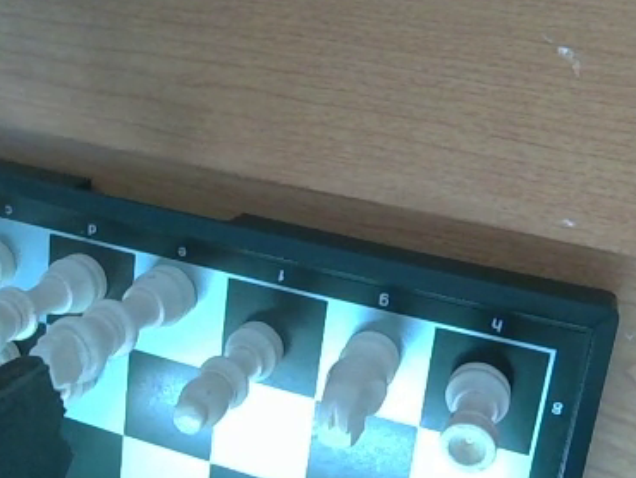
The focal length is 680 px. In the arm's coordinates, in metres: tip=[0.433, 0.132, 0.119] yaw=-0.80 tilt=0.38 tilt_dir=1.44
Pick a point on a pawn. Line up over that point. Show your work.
Pawn: pixel (255, 349)
Where the gripper would land: (478, 233)
Offset right in the picture ≈ -0.059 m
Offset up in the picture ≈ -0.031 m
Picture right, in the arm's axes = (cos(yaw), sin(yaw)) = (cos(-0.80), sin(-0.80)) = (0.697, -0.717)
Picture up, in the arm's axes = (-sin(yaw), cos(yaw)) = (0.717, 0.697)
Move = offset right · picture right + offset up · picture up = -0.059 · (0.697, -0.717) + (-0.031) · (0.717, 0.697) = (-0.063, 0.021) m
New position = tip + move = (0.433, 0.132) + (-0.063, 0.021) = (0.370, 0.153) m
Length of the move = √((-0.063)² + 0.021²) = 0.066 m
Lined up already (within 0.02 m)? 0.066 ≥ 0.02, so no
